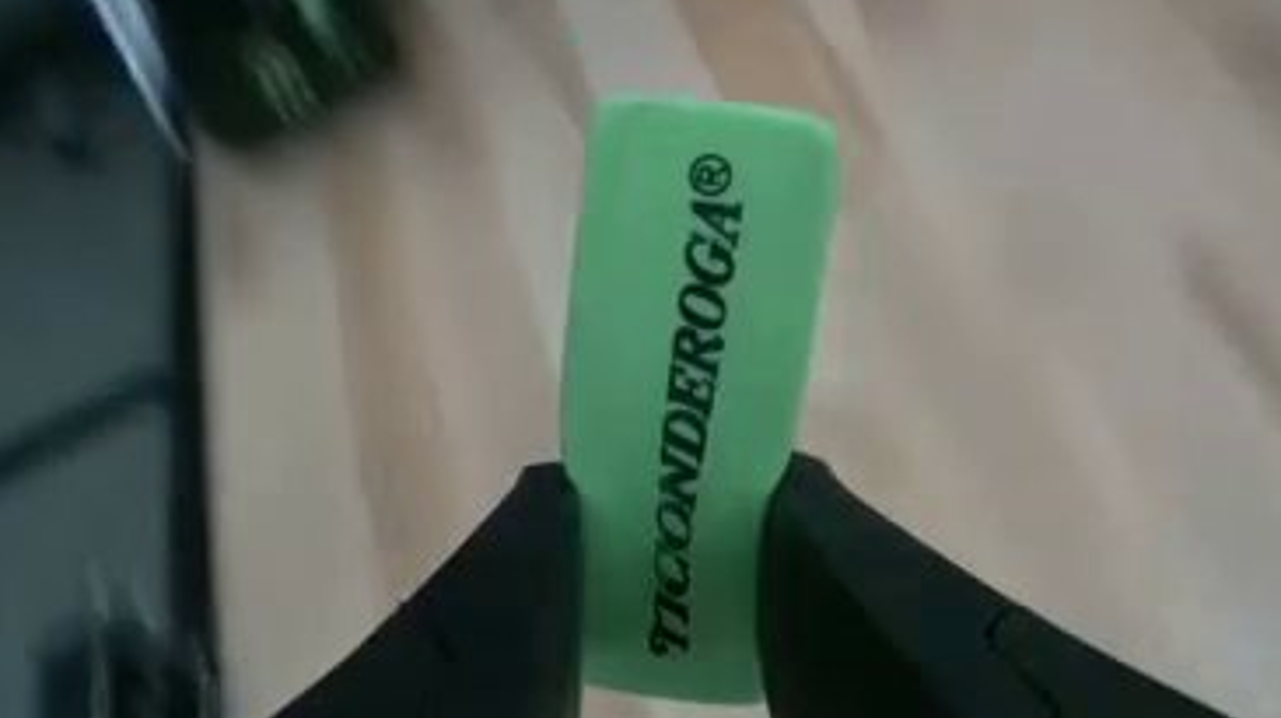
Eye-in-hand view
(1) How long is the green block near (694, 394) in reality?
[1] 8.1 centimetres
[2] 12.5 centimetres
[3] 5.2 centimetres
[4] 3.3 centimetres
Solution: 3
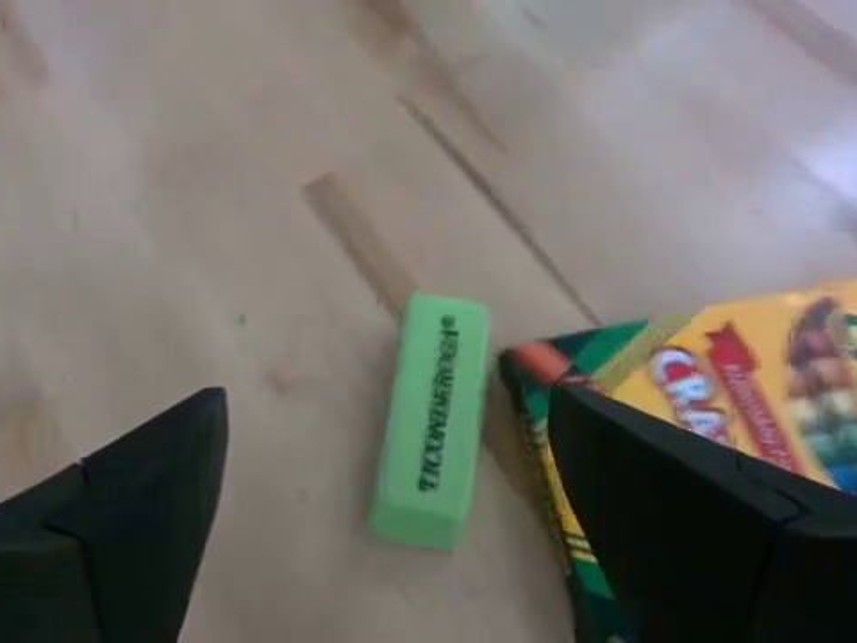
(2) How long is the small bright green block near (429, 424) in reality?
[1] 6.0 centimetres
[2] 2.1 centimetres
[3] 3.6 centimetres
Solution: 1
